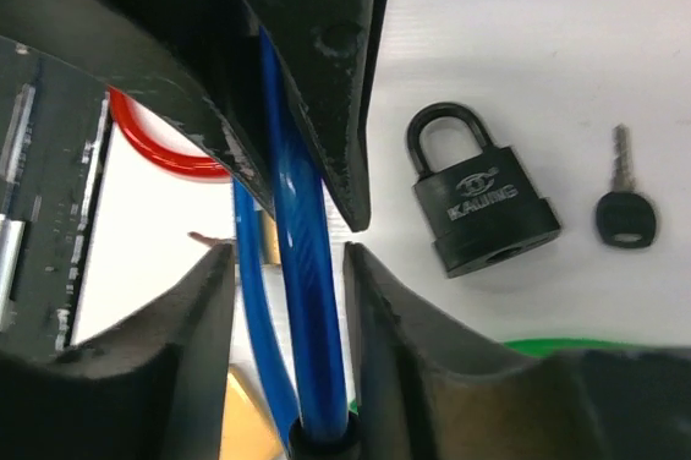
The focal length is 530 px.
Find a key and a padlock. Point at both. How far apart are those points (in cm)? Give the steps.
Key: pixel (624, 213), depth ≈ 24.9 cm
Padlock: pixel (491, 217), depth ≈ 24.4 cm
Gap in the image plane ≈ 6.6 cm
Depth gap = 24.9 - 24.4 = 0.5 cm
Straight-line distance = √(gap in the image plane² + depth gap²) = √(6.6² + 0.5²) = 6.6 cm
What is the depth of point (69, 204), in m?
0.34
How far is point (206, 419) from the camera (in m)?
0.10
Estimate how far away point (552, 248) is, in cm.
25.9
